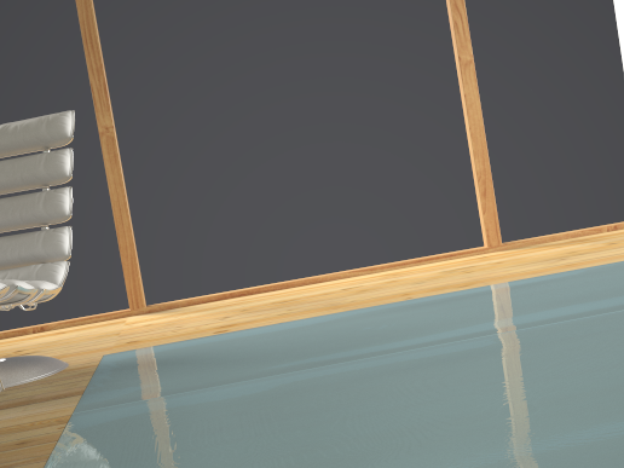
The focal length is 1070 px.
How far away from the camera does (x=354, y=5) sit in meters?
5.52

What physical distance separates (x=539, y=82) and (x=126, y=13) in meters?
2.17

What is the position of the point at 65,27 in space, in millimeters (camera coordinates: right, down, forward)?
(-1224, -1029, 5365)

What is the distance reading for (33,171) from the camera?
4.23 meters

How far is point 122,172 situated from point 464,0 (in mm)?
1981

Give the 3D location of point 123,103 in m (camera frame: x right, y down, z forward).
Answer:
(-0.94, -0.66, 5.41)

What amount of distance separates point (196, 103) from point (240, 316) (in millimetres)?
1292

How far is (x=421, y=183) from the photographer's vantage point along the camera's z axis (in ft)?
18.4

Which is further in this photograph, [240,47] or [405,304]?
[240,47]

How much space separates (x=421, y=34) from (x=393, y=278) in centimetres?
133

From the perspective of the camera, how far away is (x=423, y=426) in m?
2.29

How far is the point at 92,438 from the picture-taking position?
2.72m

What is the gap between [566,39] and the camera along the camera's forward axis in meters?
5.65

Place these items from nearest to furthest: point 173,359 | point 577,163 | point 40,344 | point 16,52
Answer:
point 173,359 → point 40,344 → point 16,52 → point 577,163

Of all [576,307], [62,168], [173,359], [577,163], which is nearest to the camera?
[576,307]

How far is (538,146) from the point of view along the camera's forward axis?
5656mm

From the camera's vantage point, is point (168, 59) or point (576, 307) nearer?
point (576, 307)

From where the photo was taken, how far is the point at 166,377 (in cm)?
344

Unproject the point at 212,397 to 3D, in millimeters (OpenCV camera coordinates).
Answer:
(-277, 454, 2994)

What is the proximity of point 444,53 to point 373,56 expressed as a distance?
0.38 metres

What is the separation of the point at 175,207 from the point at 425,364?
275 cm

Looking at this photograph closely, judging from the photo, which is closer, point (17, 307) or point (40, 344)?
point (40, 344)

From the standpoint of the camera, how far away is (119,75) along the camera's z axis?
5.40 m
